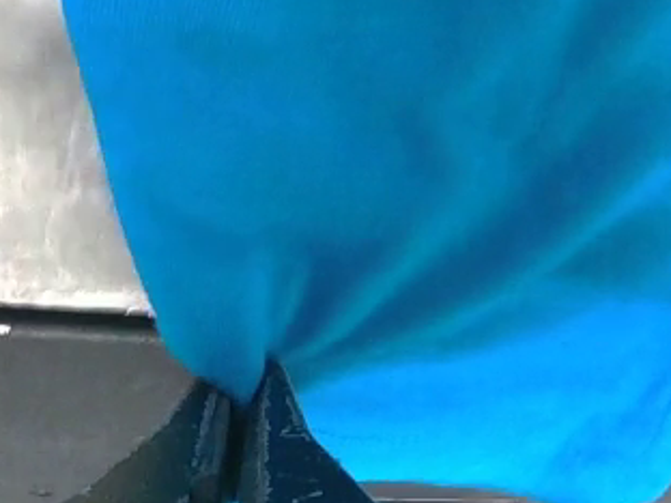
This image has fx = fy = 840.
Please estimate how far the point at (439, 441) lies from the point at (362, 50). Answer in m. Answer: Estimated: 0.091 meters.
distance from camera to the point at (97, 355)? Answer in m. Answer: It's 0.155 meters away.
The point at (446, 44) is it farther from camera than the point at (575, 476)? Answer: no
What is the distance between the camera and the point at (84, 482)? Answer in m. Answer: 0.192 meters or so.
